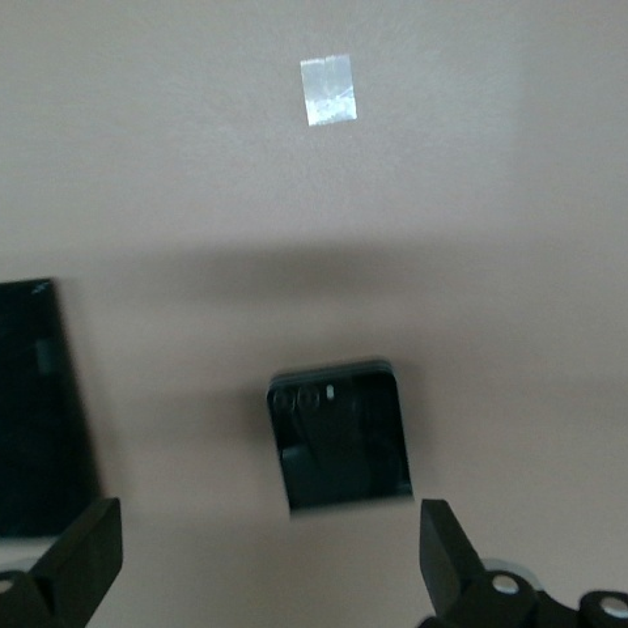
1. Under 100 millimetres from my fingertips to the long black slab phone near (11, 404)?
no
